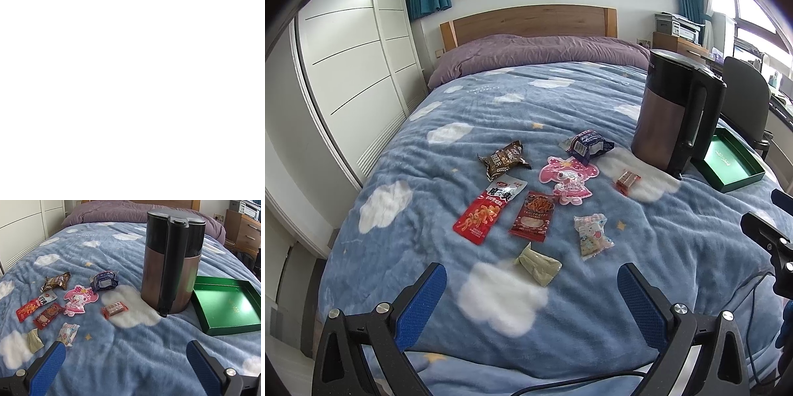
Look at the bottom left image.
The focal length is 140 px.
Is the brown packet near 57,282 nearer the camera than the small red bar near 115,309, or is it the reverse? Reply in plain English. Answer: Comparing the brown packet near 57,282 and the small red bar near 115,309, the smaller distance from the camera belongs to the small red bar.
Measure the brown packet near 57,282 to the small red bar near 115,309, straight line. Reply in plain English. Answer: The real-world distance between the brown packet near 57,282 and the small red bar near 115,309 is approximately 21.1 cm.
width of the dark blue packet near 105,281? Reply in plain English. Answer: The dark blue packet near 105,281 measures 5.7 cm across.
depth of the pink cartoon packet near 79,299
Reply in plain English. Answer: From the lens, the pink cartoon packet near 79,299 is about 36.8 cm away.
